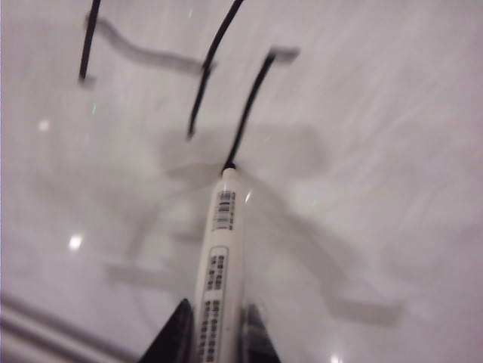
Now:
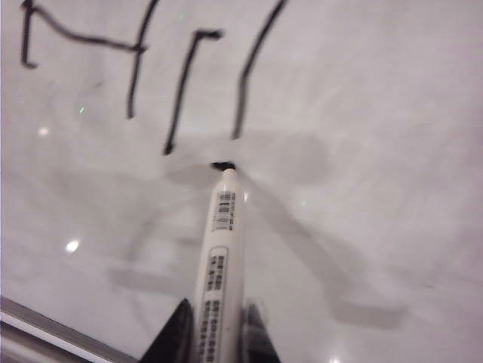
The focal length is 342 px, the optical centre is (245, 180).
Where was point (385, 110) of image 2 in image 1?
[462, 136]
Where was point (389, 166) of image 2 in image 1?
[461, 192]
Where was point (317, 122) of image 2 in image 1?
[388, 146]
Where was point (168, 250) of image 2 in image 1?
hidden
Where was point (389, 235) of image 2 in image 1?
[452, 259]
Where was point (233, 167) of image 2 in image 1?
moved
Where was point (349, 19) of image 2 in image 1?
[434, 46]
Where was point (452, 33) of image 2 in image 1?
out of view
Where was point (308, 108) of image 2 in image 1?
[380, 133]
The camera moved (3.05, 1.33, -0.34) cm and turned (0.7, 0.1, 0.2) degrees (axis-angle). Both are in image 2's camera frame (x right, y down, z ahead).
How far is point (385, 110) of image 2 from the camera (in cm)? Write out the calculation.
In image 1: (462, 136)
Lens distortion: small
With the camera's turn undone = (462, 136) rotated by (-0.7, -0.1, -0.2) degrees = (461, 140)
Shift in x = 461 - 385 = 76 px
Pixels from centre = 461 - 245 = 216 px
Depth = (focal length * move right - pixels from centre * move ahead) / shift = (342 * 3.05 - 216 * (-0.34)) / 76 = (1043.1 - (-73.44)) / 76 = 1116.54 / 76 = 14.7 cm
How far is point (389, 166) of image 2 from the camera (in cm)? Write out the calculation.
In image 1: (461, 192)
Lens distortion: small
With the camera's turn undone = (461, 192) rotated by (-0.7, -0.1, -0.2) degrees = (460, 195)
Shift in x = 460 - 389 = 71 px
Pixels from centre = 460 - 245 = 215 px
Depth = (focal length * move right - pixels from centre * move ahead) / shift = (342 * 3.05 - 215 * (-0.34)) / 71 = (1043.1 - (-73.1)) / 71 = 1116.2 / 71 = 15.7 cm
